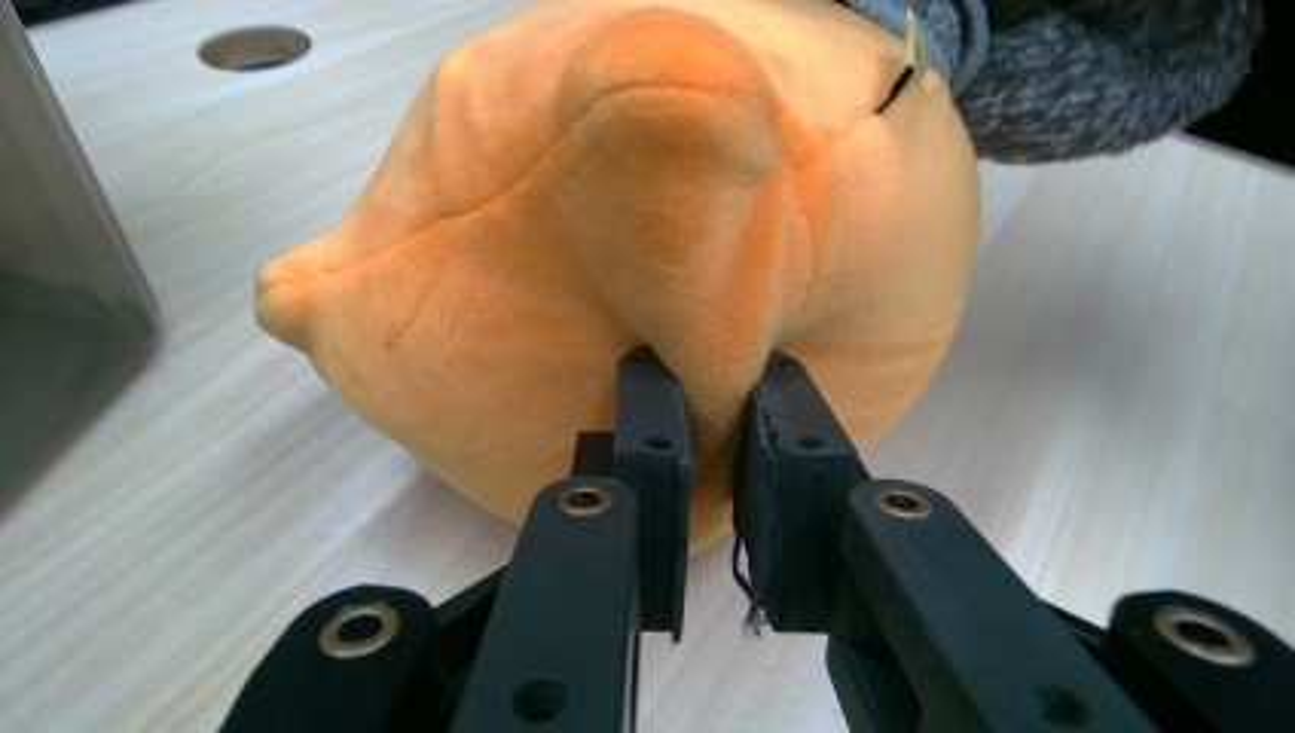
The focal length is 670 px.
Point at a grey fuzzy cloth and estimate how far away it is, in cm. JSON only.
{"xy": [1082, 77], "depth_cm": 14.2}
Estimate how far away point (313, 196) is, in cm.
24.3
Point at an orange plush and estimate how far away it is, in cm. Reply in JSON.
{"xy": [655, 187], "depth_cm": 8.7}
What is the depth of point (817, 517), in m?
0.08
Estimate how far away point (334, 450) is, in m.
0.17
